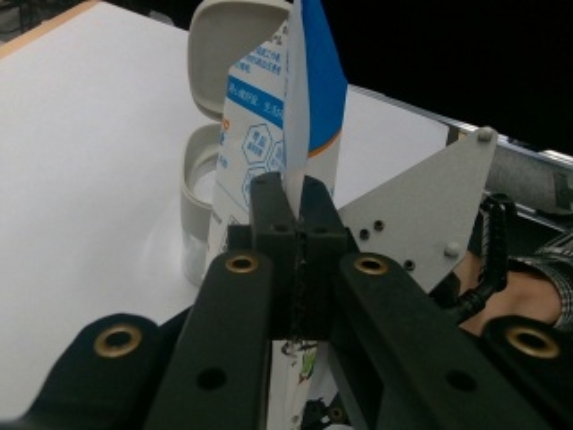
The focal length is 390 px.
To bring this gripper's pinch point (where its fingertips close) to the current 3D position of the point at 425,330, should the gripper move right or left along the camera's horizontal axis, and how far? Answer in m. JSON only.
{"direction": "right", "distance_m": 0.020}

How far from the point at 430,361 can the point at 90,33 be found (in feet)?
1.869

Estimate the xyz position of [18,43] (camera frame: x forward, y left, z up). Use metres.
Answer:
(0.445, 0.325, 0.208)

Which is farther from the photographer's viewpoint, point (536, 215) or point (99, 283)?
point (536, 215)

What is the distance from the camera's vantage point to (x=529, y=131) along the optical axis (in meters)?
1.471

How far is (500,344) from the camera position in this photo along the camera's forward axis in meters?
0.062

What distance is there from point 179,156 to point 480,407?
36.4 cm

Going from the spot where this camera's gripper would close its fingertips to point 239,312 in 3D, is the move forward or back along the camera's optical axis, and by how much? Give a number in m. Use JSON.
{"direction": "back", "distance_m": 0.048}

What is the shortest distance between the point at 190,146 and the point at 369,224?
0.440 ft

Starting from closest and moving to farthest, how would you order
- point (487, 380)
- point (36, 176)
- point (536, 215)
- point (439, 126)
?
point (487, 380) → point (36, 176) → point (439, 126) → point (536, 215)

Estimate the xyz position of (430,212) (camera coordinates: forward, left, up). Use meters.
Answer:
(0.164, -0.059, 0.001)

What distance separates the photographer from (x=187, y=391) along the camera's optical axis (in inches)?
1.93

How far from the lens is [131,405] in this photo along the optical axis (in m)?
0.050

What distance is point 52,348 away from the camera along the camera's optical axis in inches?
9.86

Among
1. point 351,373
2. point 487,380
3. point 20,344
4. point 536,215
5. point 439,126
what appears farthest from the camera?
point 536,215

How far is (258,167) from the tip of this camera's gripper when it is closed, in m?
0.041

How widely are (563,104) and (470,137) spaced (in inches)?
59.19

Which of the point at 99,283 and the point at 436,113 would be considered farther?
the point at 436,113

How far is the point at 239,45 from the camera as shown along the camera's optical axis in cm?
23.6

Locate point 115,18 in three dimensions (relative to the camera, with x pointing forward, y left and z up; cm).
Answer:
(51.4, 23.5, 26.9)

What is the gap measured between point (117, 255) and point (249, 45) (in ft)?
0.618

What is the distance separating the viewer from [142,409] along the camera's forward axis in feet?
0.173

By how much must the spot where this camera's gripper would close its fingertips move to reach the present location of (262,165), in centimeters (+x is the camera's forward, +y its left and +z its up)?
(3.1, 1.1, 2.0)

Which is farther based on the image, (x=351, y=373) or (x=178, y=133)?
(x=178, y=133)

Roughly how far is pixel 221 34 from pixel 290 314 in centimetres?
19.5

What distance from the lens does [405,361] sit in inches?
2.19

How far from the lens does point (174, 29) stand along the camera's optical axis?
1.715 ft
